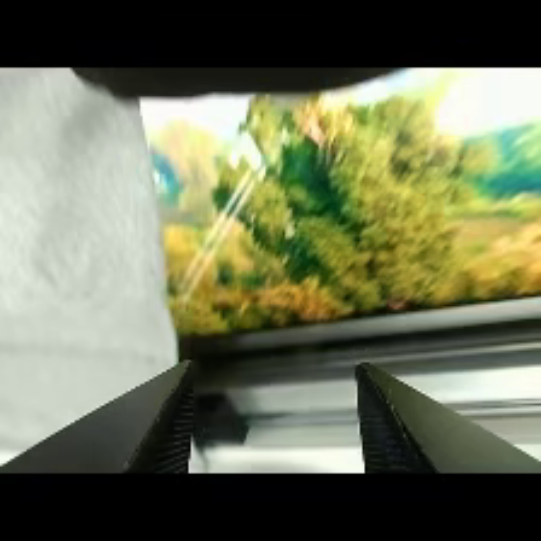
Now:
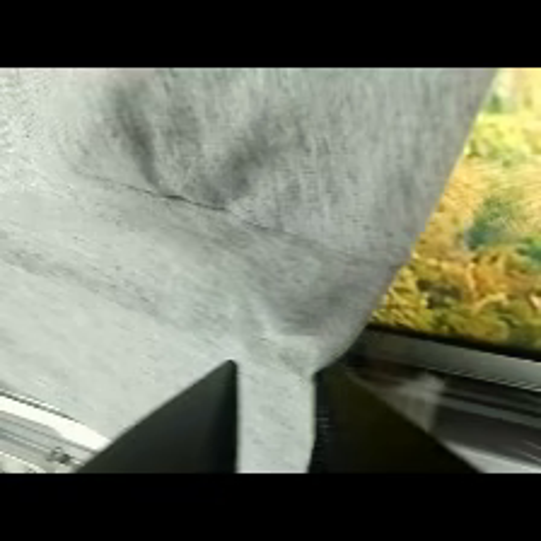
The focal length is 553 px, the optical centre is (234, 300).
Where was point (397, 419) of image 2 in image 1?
on the gripper
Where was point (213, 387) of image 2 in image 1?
on the gripper
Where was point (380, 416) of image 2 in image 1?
on the gripper
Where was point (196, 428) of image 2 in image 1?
on the gripper
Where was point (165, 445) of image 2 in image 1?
on the gripper
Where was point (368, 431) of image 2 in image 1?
on the gripper
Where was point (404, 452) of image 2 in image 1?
on the gripper
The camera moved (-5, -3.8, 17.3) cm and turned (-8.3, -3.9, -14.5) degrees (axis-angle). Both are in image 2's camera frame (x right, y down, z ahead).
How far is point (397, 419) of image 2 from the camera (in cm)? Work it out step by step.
In image 1: it moves with the camera, so can't triangulate
Depth by eye ≈ 12.7 cm
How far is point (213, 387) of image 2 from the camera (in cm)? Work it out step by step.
In image 1: it moves with the camera, so can't triangulate
Depth by eye ≈ 14.7 cm
